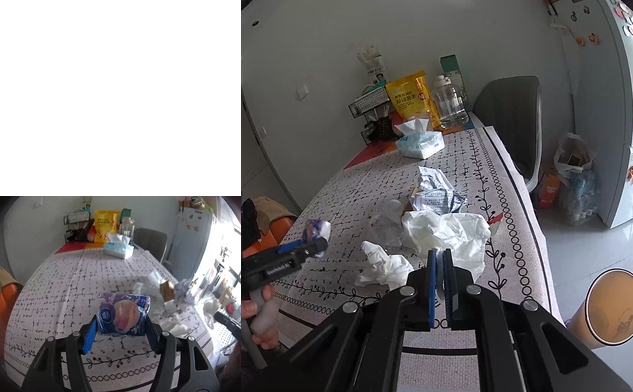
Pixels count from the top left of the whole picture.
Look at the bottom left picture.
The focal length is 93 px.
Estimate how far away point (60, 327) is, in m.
0.163
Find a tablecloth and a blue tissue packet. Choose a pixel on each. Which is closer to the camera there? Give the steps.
Tablecloth: at (60, 289), depth ~ 24.5 cm
Blue tissue packet: at (124, 315), depth ~ 10.4 cm
Compare the depths: 10.4 < 24.5
Closer to the camera: blue tissue packet
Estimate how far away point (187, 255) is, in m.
0.874
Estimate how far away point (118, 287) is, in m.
0.277
